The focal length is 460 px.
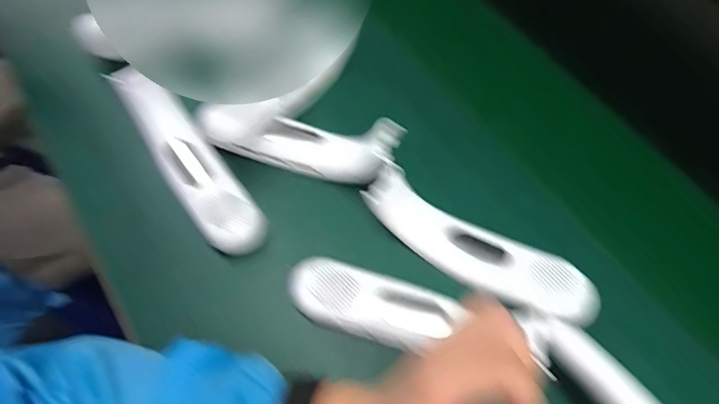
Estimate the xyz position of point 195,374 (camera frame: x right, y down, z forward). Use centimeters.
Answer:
(-10.8, 11.3, 30.4)

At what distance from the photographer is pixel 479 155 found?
81.2 cm

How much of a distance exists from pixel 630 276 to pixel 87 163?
2.938 ft

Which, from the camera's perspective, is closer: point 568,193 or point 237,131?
point 237,131

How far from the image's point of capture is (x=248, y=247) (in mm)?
410

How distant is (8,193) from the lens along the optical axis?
2.228 feet

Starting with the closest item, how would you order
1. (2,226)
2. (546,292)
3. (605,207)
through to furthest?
(546,292) < (2,226) < (605,207)

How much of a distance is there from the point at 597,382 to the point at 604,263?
58.1 cm

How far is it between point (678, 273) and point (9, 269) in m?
1.016

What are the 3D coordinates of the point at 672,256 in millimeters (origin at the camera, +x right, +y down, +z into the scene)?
(518, 90, 768)

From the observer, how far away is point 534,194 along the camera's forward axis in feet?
2.741

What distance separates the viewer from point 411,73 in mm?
709

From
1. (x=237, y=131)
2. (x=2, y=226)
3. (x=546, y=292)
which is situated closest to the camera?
(x=546, y=292)

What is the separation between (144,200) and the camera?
68.7cm

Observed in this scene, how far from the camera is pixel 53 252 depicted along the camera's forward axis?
0.666 metres

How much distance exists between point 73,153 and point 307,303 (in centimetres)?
51.0

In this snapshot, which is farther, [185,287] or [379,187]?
[185,287]

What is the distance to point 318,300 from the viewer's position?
0.383 metres

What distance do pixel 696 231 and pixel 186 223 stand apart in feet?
2.670

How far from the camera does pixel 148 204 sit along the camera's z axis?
0.692 m

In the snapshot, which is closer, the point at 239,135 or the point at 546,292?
the point at 546,292

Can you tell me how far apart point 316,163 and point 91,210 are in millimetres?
436

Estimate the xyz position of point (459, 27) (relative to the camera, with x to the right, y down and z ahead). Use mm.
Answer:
(150, -264, 699)
